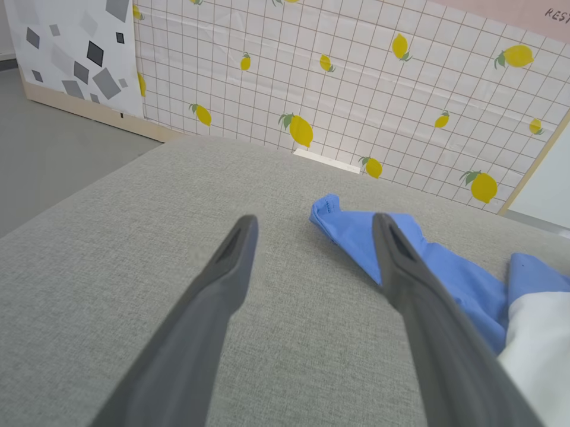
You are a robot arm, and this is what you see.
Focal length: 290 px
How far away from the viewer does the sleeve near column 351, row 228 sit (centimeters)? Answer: 25.0
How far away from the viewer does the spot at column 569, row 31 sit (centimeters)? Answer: 57.5
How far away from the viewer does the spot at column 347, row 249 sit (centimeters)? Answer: 23.8
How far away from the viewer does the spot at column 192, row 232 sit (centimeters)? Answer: 26.2
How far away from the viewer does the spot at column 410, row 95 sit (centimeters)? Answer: 75.1
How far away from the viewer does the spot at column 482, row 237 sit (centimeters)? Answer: 32.8
